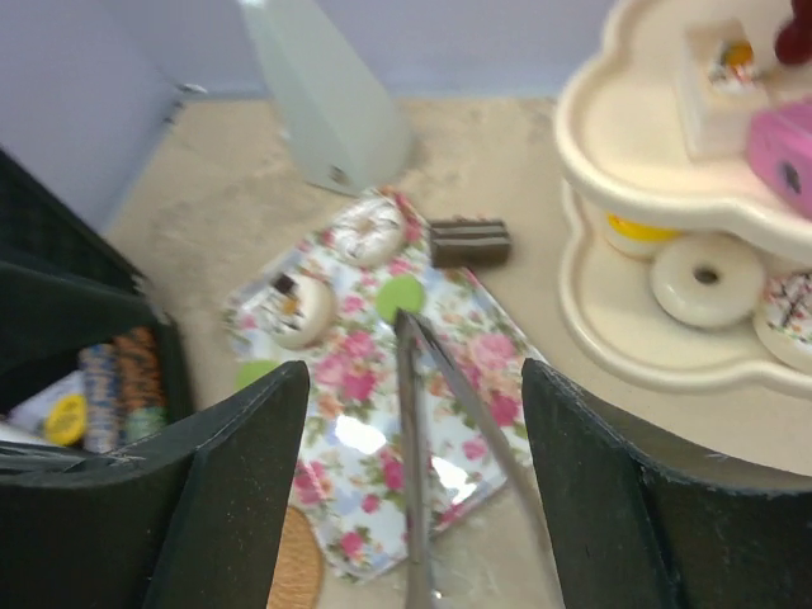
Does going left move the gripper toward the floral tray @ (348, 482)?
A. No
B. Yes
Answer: B.
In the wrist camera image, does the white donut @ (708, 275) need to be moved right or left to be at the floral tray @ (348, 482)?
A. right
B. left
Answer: B.
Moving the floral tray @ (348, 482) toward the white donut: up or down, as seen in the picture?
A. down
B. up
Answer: B.
